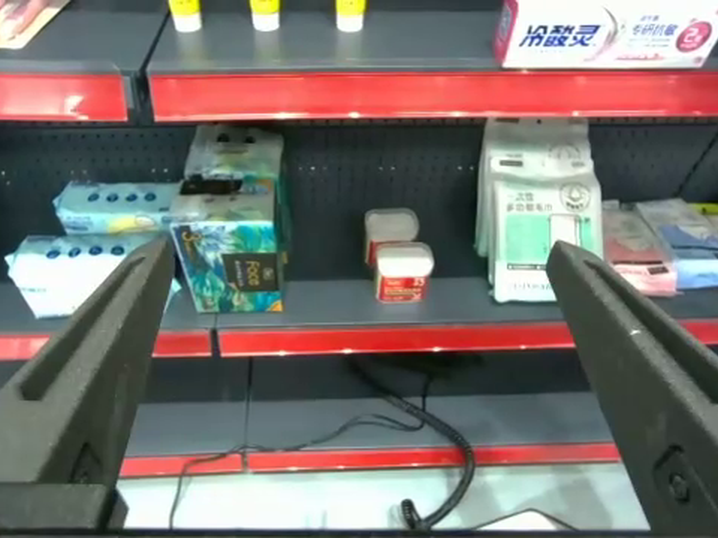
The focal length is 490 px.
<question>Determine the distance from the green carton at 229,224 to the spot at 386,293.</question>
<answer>275mm</answer>
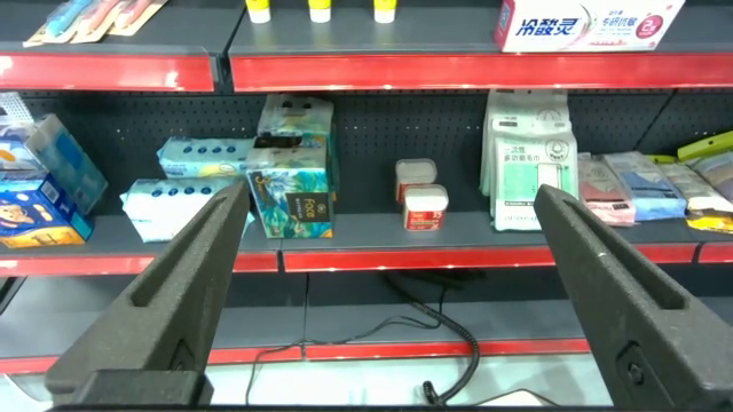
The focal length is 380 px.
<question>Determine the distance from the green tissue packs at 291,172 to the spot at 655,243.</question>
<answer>756mm</answer>
